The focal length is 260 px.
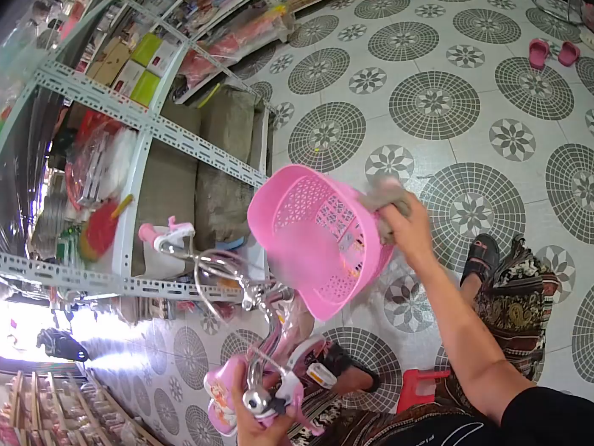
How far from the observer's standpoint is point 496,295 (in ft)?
1.003

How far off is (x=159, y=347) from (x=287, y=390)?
1718 millimetres

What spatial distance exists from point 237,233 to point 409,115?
0.824 metres

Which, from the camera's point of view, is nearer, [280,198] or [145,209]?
[280,198]

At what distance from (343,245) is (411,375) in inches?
19.85

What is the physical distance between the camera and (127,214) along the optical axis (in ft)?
1.903

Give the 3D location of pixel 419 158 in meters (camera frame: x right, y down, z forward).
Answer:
(0.441, -0.246, 0.859)

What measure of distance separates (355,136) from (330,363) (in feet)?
2.956

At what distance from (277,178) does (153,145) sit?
30.70 inches

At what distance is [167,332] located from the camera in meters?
1.484

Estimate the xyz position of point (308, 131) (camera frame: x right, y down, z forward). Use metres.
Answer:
(0.046, -0.440, 1.200)

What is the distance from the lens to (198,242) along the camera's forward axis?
0.902 m

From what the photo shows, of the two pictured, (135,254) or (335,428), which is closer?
(335,428)

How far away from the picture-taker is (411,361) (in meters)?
0.709

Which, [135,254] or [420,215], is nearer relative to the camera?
[420,215]

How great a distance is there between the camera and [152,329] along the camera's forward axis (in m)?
1.633

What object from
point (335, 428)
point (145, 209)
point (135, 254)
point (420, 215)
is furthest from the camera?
point (145, 209)

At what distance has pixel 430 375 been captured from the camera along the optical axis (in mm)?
615

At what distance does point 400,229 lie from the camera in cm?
34.6

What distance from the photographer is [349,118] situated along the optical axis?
42.69 inches

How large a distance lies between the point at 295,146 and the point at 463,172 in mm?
763

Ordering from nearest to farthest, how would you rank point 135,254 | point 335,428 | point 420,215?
point 420,215 < point 335,428 < point 135,254

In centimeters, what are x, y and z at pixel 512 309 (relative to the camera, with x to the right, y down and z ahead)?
(31.0, 12.1, 26.6)
